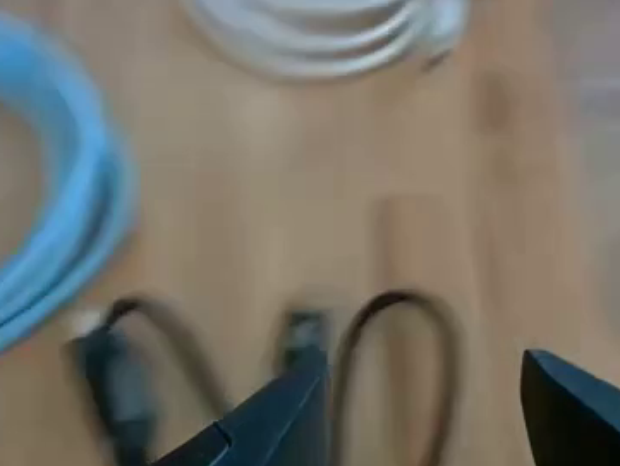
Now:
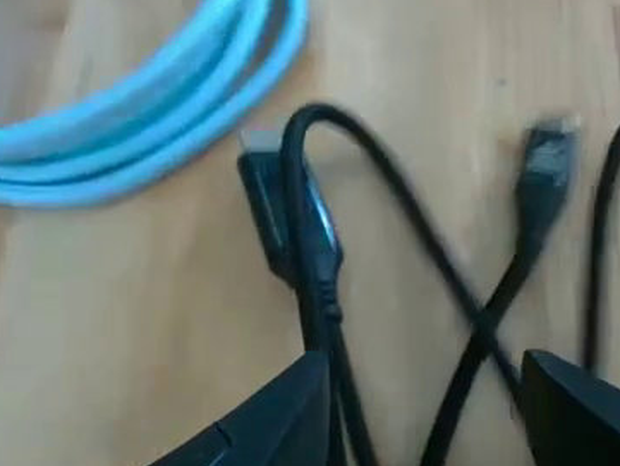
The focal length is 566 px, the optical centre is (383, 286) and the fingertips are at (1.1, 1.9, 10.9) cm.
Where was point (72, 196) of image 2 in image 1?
out of view
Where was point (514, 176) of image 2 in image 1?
[280, 353]
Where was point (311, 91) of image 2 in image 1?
[132, 278]
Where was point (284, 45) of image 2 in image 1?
[107, 241]
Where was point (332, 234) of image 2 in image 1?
[143, 403]
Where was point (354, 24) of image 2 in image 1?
[167, 219]
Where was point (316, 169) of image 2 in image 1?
[135, 346]
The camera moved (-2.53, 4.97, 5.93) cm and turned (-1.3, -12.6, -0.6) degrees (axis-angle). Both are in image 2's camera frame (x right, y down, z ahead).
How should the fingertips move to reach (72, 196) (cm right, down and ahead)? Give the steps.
In image 1: out of view, so can't triangulate
Depth ≈ 15.9 cm
Right of the camera = (x − centre x) × depth ÷ focal length = (72 − 383) × 15.9 ÷ 566 = -8.7 cm
Down from the camera = (y − centre y) × depth ÷ focal length = (196 − 286) × 15.9 ÷ 566 = -2.5 cm
Offset = (right, down, depth) − fingertips = (-8.7, -2.5, 15.9) − (1.1, 1.9, 10.9) = (-9.8, -4.4, 5.0) cm
Between the fingers? no
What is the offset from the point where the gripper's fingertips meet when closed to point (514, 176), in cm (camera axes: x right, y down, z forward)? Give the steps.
In image 1: (280, 353)
Lens distortion: small
Corrected for the turn = (280, 353) rotated by (1.3, 12.6, 0.6) degrees = (405, 339)
Parallax in y = 339 − 176 = 163 px
Pixels from centre = 339 − 286 = 53 px
Depth = (focal length × move down − pixels from centre × move ahead) ÷ parallax = (566 × 4.97 − 53 × 5.93) ÷ 163 = (2813.02 − 314.29) ÷ 163 = 2498.73 ÷ 163 = 15.3 cm
Right of the camera = (x − centre x) × depth ÷ focal length = (514 − 383) × 15.3 ÷ 566 = 3.5 cm
Down from the camera = (y − centre y) × depth ÷ focal length = (176 − 286) × 15.3 ÷ 566 = -3.0 cm
Offset = (right, down, depth) − fingertips = (3.5, -3.0, 15.3) − (1.1, 1.9, 10.9) = (2.4, -4.9, 4.4) cm
Between the fingers? no
